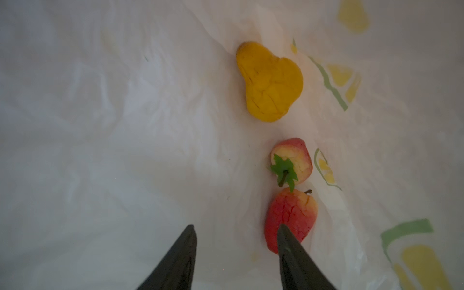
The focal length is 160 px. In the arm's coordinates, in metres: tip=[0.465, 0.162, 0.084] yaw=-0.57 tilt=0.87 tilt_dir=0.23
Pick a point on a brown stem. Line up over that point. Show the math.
Brown stem: at (286, 171)
Where the gripper would land: (186, 207)
Gap right in the picture ≈ 0.113 m
Gap up in the picture ≈ 0.027 m
Picture right, in the arm's axes = (cos(yaw), sin(yaw)) = (cos(-0.57), sin(-0.57)) = (0.842, -0.540)
Picture up, in the arm's axes = (-sin(yaw), cos(yaw)) = (0.540, 0.842)
Move = gap right · picture right + gap up · picture up = 0.113 · (0.842, -0.540) + 0.027 · (0.540, 0.842) = (0.110, -0.038) m
New position = tip + move = (0.465, 0.162) + (0.110, -0.038) = (0.575, 0.124) m
Length of the move = √(0.110² + (-0.038)²) = 0.116 m
Lined up already (within 0.02 m)? 0.116 ≥ 0.02, so no
